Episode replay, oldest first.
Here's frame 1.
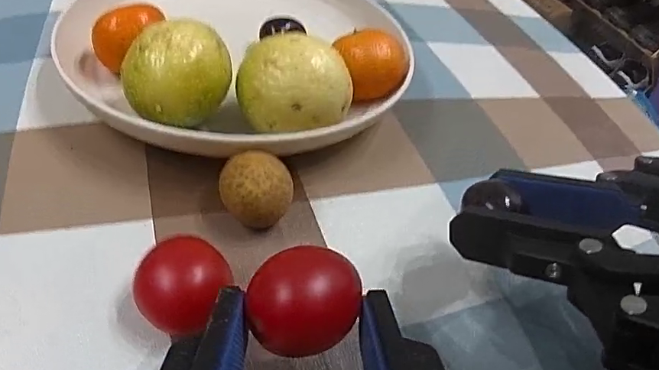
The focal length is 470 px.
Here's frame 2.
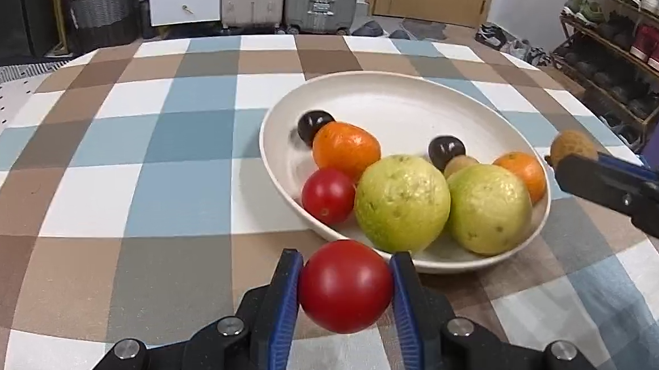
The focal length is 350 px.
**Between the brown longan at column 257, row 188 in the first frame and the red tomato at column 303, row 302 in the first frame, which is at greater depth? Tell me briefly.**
The more distant is the brown longan.

